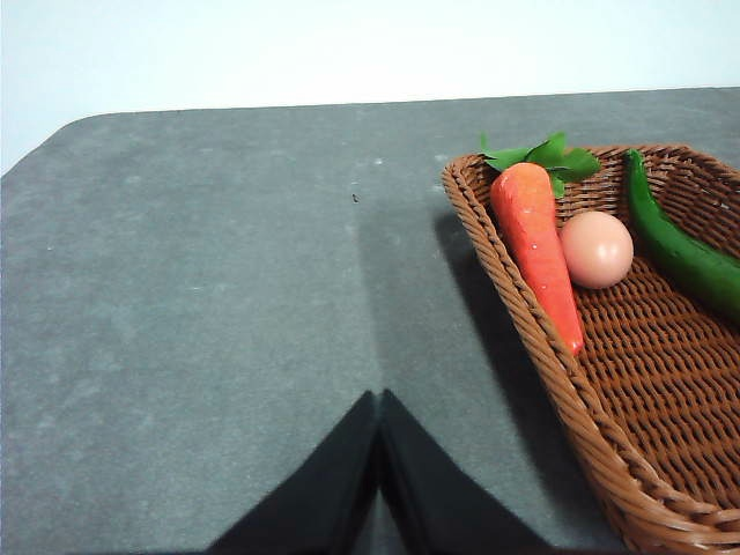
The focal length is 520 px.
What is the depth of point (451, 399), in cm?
27.9
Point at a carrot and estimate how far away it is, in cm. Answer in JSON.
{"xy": [538, 248], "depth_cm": 31.3}
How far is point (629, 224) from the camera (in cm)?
38.2
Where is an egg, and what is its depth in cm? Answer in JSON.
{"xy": [598, 248], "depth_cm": 31.6}
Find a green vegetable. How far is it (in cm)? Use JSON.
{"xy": [682, 248], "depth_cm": 33.2}
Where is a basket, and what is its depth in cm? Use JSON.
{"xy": [544, 348], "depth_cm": 21.6}
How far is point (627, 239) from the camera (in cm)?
32.3
